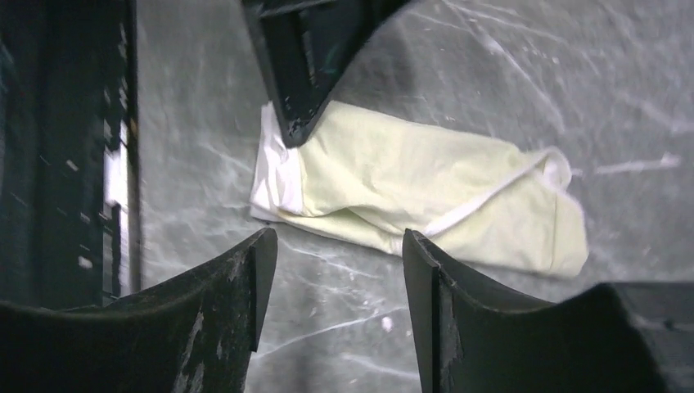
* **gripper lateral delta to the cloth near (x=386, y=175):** right: 26 millimeters
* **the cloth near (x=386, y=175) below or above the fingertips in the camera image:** above
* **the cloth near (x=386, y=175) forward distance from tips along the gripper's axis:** 68 millimeters
